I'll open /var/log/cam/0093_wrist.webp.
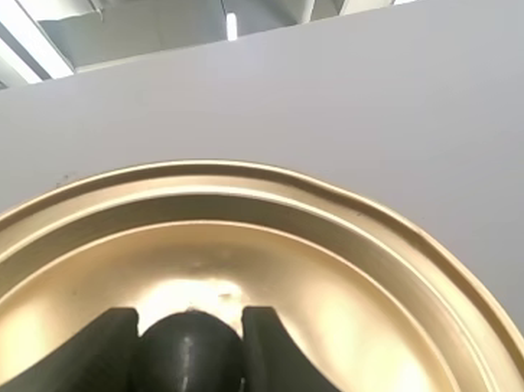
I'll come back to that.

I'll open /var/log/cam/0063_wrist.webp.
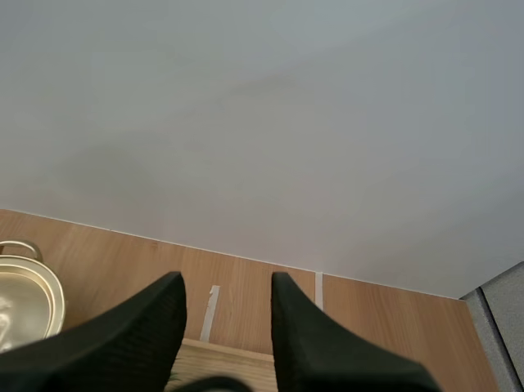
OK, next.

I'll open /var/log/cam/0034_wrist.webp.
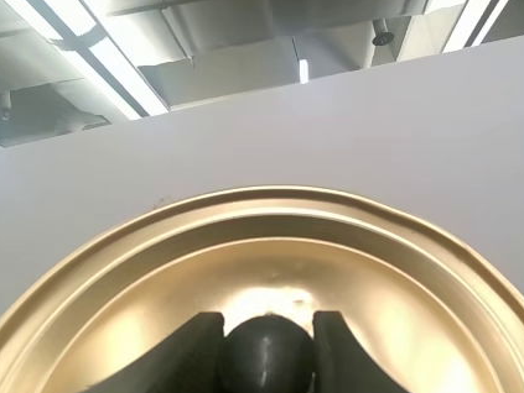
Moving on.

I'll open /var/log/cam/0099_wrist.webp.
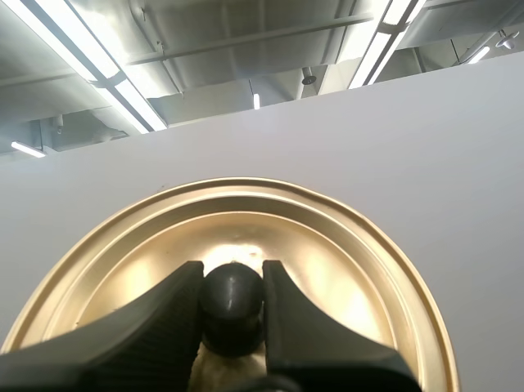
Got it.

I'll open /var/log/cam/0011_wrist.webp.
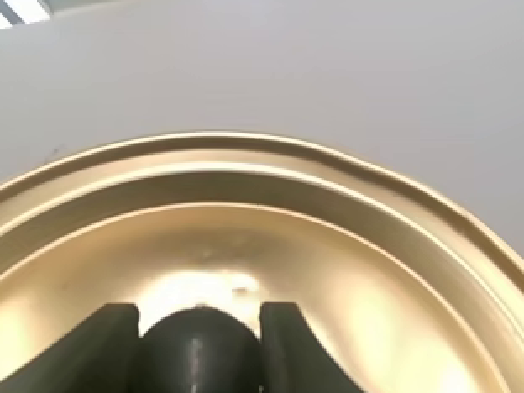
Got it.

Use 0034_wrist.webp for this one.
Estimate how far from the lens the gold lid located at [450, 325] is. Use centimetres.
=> 14.3
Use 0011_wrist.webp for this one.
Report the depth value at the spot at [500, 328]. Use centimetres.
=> 14.4
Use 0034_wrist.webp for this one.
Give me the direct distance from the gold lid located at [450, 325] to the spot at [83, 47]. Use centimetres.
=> 242.1
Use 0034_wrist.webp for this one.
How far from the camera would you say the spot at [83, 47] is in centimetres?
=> 229.4
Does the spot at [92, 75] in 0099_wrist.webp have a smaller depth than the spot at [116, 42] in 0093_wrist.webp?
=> Yes.
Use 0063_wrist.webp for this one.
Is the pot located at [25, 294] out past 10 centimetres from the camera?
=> Yes.
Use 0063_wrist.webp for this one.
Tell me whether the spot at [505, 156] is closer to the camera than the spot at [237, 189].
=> Yes.
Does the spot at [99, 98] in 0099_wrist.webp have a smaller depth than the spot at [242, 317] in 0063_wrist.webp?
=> No.
